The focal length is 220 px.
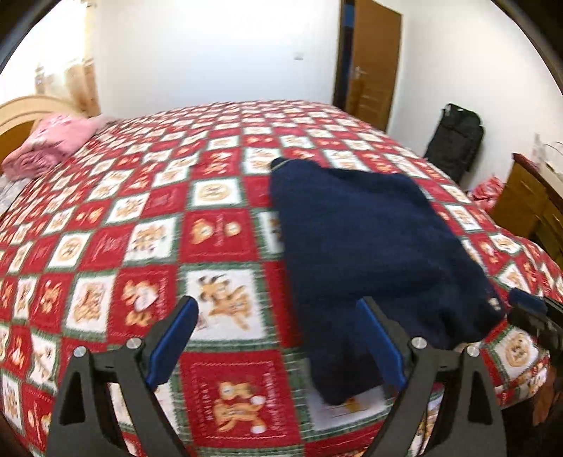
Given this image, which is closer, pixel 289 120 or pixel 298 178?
pixel 298 178

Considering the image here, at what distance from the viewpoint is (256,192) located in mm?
320

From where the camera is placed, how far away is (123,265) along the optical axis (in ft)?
0.694

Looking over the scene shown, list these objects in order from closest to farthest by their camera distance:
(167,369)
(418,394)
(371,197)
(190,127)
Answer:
(418,394)
(167,369)
(371,197)
(190,127)

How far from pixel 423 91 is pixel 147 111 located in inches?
111.03

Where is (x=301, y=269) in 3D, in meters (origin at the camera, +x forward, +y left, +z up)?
(0.172, -0.021, -0.024)

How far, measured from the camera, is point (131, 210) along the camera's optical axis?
29.4cm

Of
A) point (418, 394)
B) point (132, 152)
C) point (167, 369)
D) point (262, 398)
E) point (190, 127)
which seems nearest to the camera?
point (418, 394)

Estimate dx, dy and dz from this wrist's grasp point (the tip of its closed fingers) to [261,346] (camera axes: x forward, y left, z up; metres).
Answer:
(0.036, 0.011, -0.054)

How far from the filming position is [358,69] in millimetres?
1542

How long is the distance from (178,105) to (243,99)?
612 millimetres

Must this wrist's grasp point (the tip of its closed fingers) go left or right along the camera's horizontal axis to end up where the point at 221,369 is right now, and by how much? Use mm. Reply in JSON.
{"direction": "left", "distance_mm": 43}

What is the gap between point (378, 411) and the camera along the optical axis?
0.124 m

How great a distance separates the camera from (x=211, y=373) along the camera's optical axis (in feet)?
0.485

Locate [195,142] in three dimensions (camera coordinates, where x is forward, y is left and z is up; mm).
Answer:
(509, 214, 263)

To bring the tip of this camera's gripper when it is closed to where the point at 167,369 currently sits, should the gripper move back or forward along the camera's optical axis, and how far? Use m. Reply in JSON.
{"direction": "back", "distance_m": 0.064}

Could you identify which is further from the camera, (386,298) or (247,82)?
(247,82)

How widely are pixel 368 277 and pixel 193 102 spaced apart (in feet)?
6.818

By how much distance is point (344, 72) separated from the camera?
5.631 feet

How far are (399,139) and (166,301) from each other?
2.805 metres

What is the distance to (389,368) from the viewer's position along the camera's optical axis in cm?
6.4

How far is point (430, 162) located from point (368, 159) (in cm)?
172.9

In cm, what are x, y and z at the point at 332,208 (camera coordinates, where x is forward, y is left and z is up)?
(21.3, -5.9, 3.3)

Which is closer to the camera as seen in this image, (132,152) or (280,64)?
(132,152)

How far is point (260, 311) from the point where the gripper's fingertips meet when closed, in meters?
0.065

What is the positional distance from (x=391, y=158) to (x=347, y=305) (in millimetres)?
508

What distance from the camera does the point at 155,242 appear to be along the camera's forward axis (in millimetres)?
240
